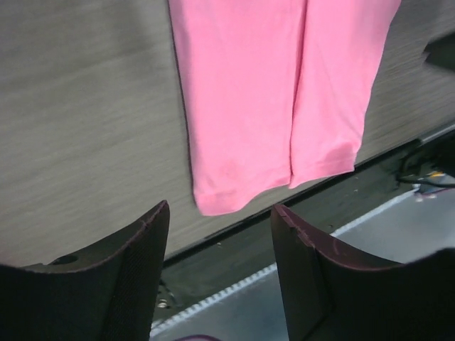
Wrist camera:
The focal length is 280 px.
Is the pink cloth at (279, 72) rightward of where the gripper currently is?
Yep
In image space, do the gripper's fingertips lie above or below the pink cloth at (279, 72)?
The gripper's fingertips appear below the pink cloth at (279, 72) in the image.
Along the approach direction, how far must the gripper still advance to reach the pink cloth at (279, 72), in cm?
16.6 centimetres in the pointing direction.
